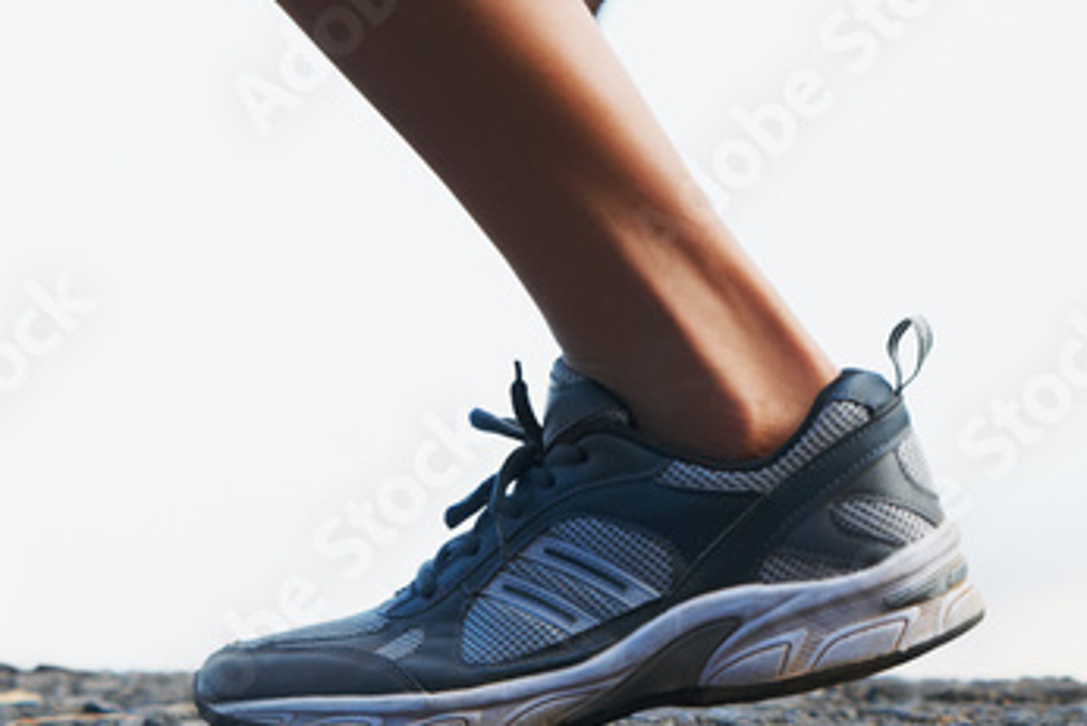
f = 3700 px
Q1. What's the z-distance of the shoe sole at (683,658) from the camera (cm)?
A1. 124.2 cm

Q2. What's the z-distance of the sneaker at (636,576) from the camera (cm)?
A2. 123.8 cm

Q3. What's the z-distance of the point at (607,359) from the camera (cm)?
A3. 123.7 cm

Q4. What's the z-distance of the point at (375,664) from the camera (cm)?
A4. 125.1 cm

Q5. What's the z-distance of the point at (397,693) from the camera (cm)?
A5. 124.3 cm

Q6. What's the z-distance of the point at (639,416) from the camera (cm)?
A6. 124.2 cm

